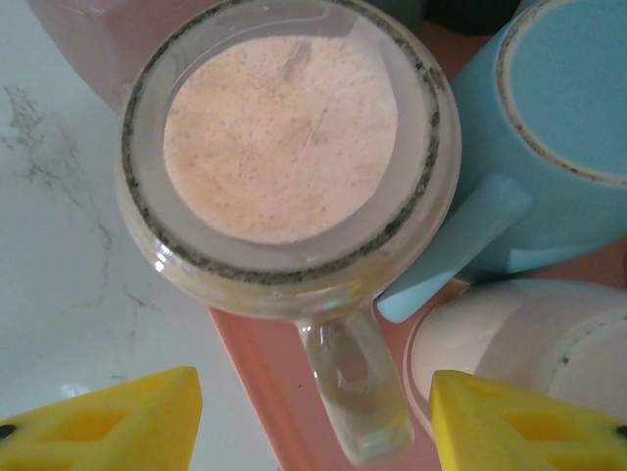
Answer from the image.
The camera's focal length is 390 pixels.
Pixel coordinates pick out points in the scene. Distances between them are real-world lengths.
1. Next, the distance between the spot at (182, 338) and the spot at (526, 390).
approx 0.162 m
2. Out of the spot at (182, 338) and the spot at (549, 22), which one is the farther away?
The spot at (182, 338) is the farther one.
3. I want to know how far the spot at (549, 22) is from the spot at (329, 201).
It comes to 0.077 m.
